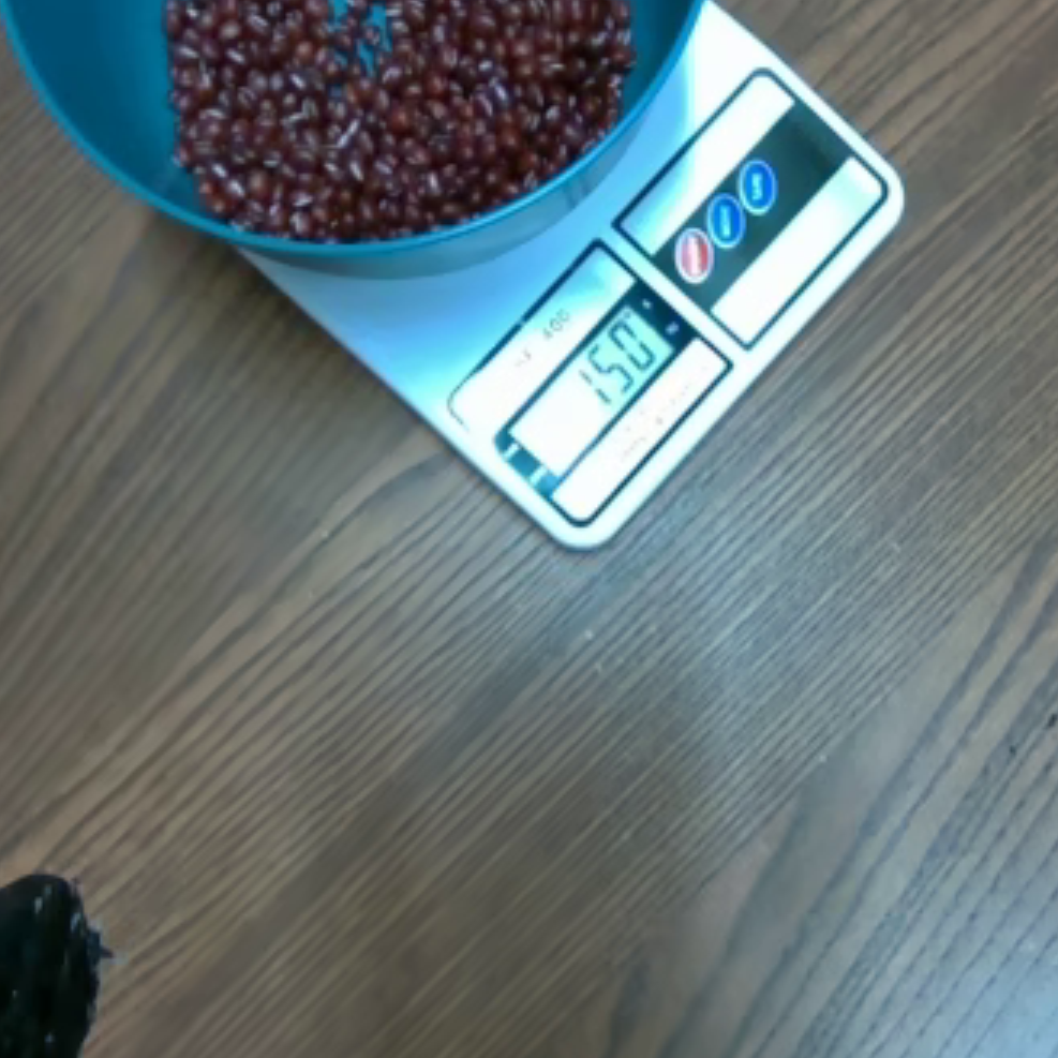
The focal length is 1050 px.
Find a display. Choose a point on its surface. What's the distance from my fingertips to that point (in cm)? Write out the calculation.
Where the fingertips would meet: at (595, 938), depth ≈ 9.5 cm
Display: at (631, 352), depth ≈ 31.2 cm
Ahead = object depth - fingertip depth = 31.2 - 9.5 = 21.7 cm
Right of the fingertips ≈ 0.9 cm
Down from the fingertips ≈ -9.8 cm
Total distance = sqrt(ahead^2 + right^2 + down^2) = sqrt(21.7^2 + 0.9^2 + (-9.8)^2) = 23.8 cm
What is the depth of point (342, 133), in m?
0.28
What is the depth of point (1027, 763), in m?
0.32
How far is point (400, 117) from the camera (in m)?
0.28
